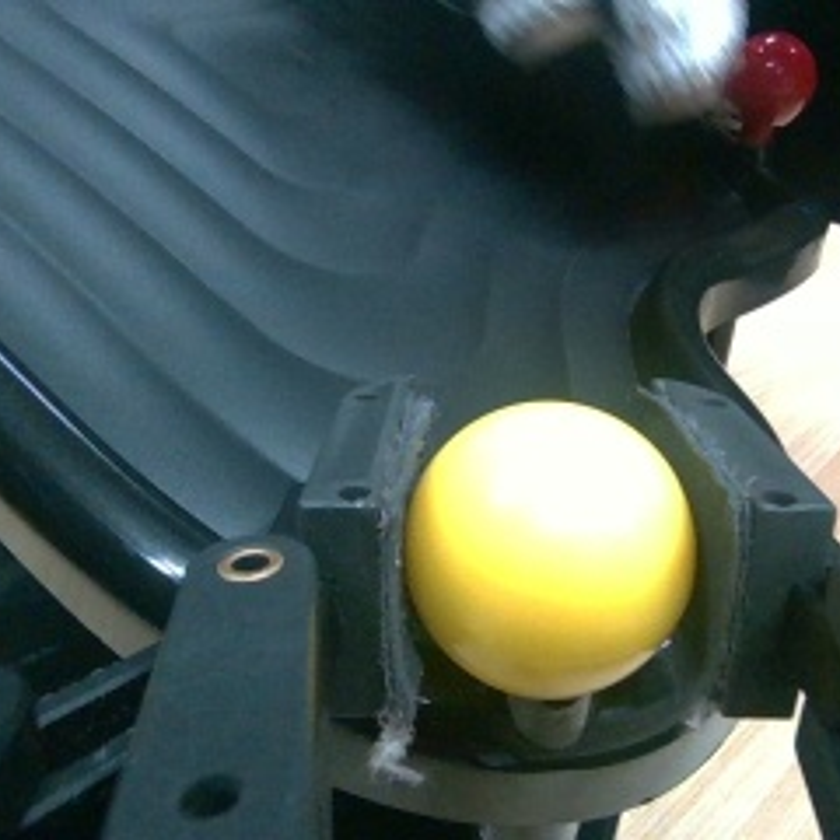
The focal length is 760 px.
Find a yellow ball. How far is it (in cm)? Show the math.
Pixel: (551, 526)
Edges: (551, 404), (551, 698)
Size in pixels = 698 - 404 = 294 px
Physical size ≈ 3.3 cm
Distance = focal length · physical size / size in pixels = 760 · 3.3 / 294 = 8.5 cm
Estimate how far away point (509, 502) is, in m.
0.080
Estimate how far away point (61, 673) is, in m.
0.210
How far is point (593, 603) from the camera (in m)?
0.076
